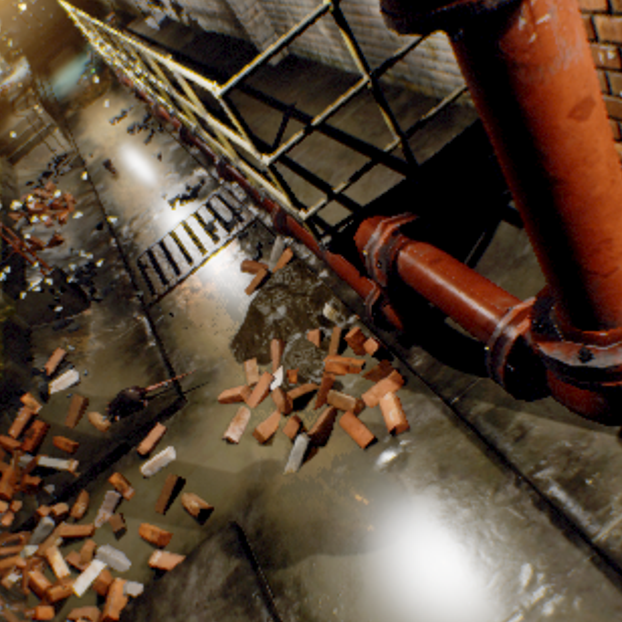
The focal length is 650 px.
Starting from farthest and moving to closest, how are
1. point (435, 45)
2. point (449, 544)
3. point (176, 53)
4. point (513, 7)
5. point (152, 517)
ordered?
point (176, 53)
point (152, 517)
point (435, 45)
point (449, 544)
point (513, 7)

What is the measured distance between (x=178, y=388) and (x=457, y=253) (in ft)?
9.15

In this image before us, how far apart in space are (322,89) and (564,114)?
5.51m

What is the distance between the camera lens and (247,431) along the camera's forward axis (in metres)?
5.16

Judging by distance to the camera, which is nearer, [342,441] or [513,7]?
[513,7]

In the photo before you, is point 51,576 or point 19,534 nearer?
point 51,576

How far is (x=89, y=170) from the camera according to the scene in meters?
12.8

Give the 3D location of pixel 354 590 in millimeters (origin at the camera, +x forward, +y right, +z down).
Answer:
(3701, 253, 1668)

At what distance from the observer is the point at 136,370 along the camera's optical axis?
253 inches

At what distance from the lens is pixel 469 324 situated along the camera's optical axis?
2610mm

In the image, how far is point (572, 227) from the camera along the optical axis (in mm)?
1406

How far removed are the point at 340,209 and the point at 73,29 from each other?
2652 cm

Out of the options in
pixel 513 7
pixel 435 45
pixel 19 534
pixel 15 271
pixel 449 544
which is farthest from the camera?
pixel 15 271

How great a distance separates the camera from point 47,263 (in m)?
9.45

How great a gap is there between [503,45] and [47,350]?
699 centimetres

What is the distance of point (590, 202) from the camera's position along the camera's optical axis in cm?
137

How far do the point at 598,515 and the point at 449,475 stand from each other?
0.95m

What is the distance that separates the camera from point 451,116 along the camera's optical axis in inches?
190

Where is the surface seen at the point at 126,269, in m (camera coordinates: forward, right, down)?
(8.34, -2.40, -0.49)

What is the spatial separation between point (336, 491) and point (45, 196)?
9.86 meters

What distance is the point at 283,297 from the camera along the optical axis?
235 inches

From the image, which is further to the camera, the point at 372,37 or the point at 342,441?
the point at 372,37

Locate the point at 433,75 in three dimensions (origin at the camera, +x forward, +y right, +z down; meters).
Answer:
(4.88, 0.88, -1.67)
